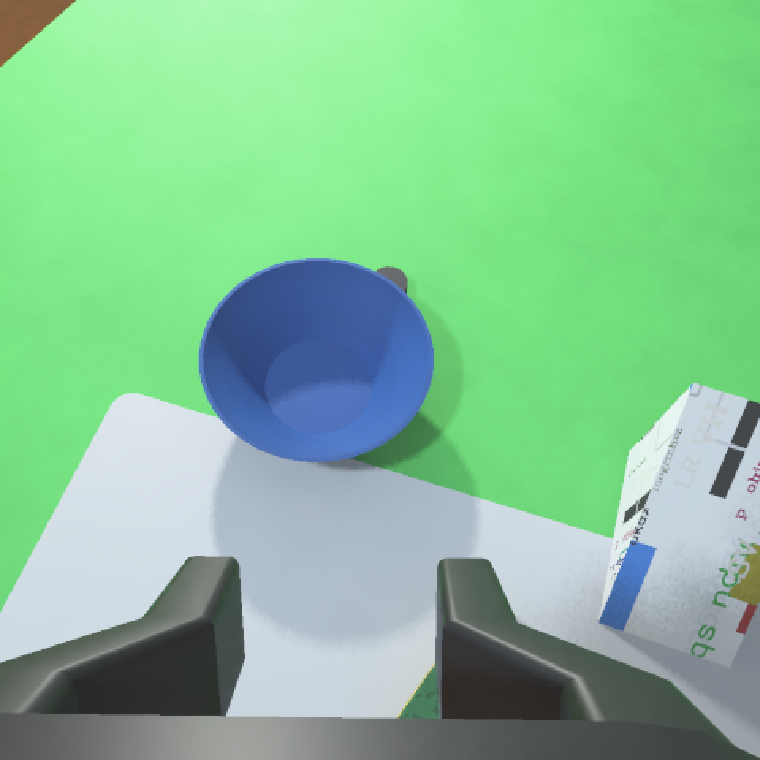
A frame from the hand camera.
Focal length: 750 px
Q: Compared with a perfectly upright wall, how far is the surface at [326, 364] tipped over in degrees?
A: Approximately 90 degrees
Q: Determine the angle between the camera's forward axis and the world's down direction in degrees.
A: Approximately 28 degrees
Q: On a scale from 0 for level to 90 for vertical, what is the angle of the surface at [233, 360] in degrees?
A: Approximately 51 degrees
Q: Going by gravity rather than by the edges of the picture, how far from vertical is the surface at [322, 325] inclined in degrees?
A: Approximately 40 degrees
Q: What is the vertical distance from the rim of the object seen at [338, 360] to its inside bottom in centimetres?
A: Approximately 3.6cm
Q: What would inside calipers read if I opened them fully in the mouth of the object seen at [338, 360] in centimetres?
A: Approximately 11.7cm
